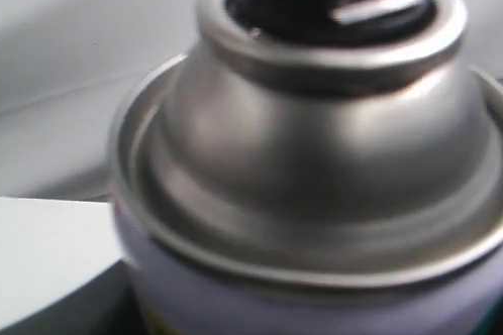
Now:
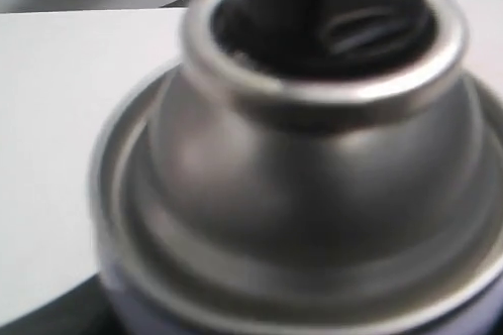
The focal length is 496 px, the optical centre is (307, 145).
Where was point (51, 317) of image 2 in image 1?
on the gripper
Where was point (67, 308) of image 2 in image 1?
on the gripper
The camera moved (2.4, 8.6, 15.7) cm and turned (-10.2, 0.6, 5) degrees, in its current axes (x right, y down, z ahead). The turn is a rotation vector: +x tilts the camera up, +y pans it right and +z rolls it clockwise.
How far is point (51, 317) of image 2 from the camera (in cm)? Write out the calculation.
Same point in image 1: it moves with the camera, so can't triangulate
Depth by eye ≈ 7.5 cm
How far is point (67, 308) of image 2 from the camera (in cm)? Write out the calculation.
Same point in image 1: it moves with the camera, so can't triangulate
Depth by eye ≈ 7.8 cm
